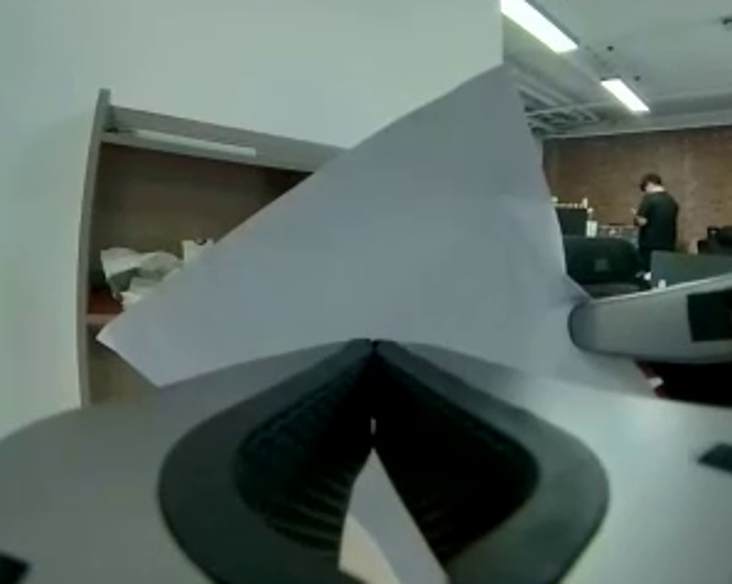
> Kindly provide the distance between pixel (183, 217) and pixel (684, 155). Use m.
5.470 m or so.
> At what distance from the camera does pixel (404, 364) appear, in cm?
The camera is 10.7 cm from pixel (404, 364).
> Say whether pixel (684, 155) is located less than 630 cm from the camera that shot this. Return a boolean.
True
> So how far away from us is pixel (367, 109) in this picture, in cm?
Maybe 69.2 cm.
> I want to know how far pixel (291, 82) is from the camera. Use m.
The depth is 0.586 m.
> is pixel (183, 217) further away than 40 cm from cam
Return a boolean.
True
